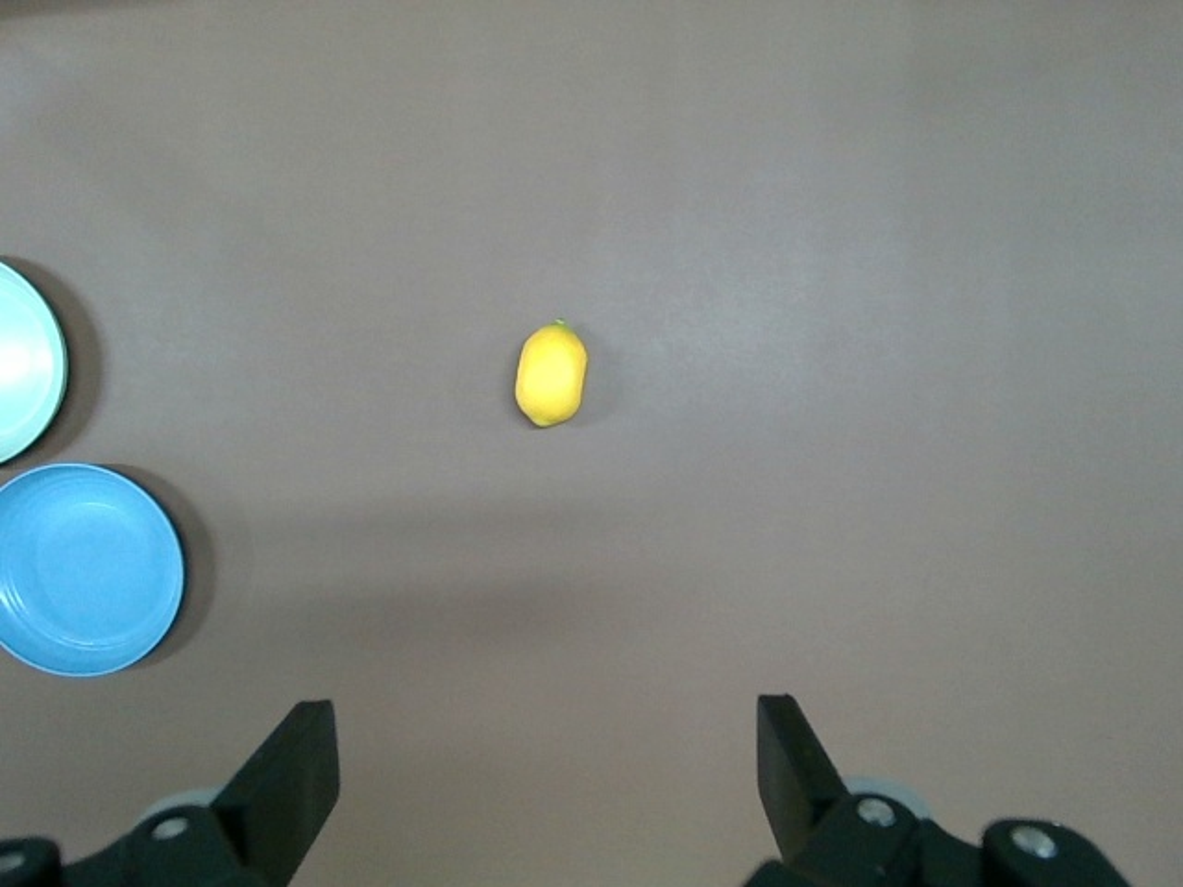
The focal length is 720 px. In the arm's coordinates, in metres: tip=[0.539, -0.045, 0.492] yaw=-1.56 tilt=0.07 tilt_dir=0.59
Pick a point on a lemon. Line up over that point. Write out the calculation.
Lemon: pixel (551, 364)
Going straight down, the gripper lands at: (599, 480)
Error right in the picture ≈ -0.037 m
Error up in the picture ≈ 0.102 m
Picture right, in the arm's axes = (cos(yaw), sin(yaw)) = (cos(-1.56), sin(-1.56)) = (0.011, -1.000)
Picture up, in the arm's axes = (-sin(yaw), cos(yaw)) = (1.000, 0.011)
Move = error right × picture right + error up × picture up = -0.037 × (0.011, -1.000) + 0.102 × (1.000, 0.011) = (0.102, 0.038) m
Goal = tip + move = (0.539, -0.045) + (0.102, 0.038) = (0.641, -0.007) m
Distance to move = √(0.102² + 0.038²) = 0.109 m
Already lined up (within 0.02 m)? 0.109 ≥ 0.02, so no
